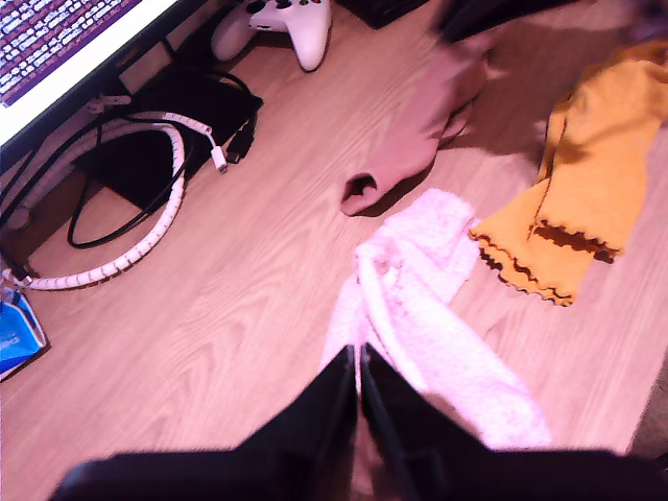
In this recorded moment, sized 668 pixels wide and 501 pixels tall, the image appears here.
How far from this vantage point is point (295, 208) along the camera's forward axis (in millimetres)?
443

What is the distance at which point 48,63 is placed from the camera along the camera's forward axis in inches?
15.50

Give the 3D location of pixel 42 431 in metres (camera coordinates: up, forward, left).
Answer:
(-0.140, 0.378, 0.239)

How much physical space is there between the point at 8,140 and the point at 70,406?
22.5 centimetres

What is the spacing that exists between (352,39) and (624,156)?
0.344m

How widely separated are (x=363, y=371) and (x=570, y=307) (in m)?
0.266

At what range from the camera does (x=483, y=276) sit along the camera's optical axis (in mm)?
360

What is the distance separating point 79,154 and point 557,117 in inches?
19.74

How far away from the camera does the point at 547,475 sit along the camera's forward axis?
0.175 ft

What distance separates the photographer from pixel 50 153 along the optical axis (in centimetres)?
51.0

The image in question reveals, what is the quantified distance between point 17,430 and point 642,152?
54.3 centimetres

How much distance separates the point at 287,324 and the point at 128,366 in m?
0.138

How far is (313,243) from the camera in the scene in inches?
16.38

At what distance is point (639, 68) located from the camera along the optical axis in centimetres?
38.5

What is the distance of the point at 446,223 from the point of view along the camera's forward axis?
0.356 meters

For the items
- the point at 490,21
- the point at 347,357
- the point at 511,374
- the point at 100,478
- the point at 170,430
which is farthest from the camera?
the point at 170,430

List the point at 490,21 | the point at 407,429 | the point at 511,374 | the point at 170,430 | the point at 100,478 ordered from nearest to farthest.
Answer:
the point at 100,478 < the point at 407,429 < the point at 490,21 < the point at 511,374 < the point at 170,430

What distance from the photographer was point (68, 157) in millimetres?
536

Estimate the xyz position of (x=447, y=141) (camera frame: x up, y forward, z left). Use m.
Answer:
(0.107, 0.439, -0.098)

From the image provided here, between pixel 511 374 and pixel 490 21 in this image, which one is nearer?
pixel 490 21

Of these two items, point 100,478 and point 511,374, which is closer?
point 100,478

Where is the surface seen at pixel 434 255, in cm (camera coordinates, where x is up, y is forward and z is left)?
(0.1, 35.4, -7.0)
